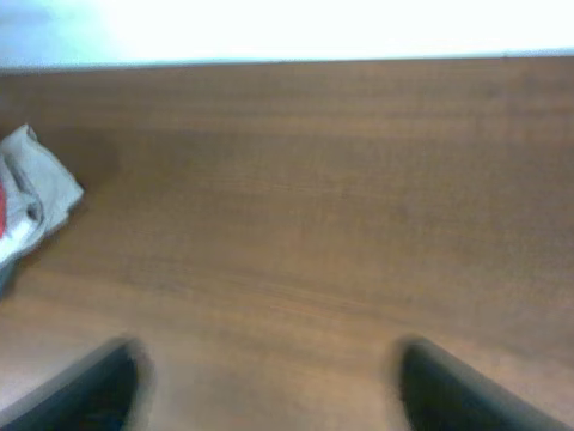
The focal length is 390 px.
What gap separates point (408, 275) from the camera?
19.54 inches

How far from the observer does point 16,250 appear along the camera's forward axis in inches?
23.37

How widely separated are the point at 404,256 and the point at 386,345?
0.11 m

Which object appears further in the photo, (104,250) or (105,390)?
(104,250)

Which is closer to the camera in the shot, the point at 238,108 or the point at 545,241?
the point at 545,241

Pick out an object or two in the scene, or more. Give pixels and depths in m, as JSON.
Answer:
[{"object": "pale wall", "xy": [282, 30], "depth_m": 0.615}]

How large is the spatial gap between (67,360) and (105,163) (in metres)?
0.33

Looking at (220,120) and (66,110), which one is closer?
(220,120)

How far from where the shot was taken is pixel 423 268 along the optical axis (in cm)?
49.5

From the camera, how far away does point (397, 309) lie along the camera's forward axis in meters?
0.48

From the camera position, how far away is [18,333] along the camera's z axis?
588 millimetres

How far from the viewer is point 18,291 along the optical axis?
24.27 inches

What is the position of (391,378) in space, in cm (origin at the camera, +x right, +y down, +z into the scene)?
(12.1, 19.0, 45.7)

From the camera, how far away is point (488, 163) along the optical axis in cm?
52.8

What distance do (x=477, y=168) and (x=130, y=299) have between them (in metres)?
0.52

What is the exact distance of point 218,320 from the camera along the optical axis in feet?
1.73

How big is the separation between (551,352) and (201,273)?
17.15 inches

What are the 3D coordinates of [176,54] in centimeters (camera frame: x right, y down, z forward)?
(-20.6, -30.0, 71.1)
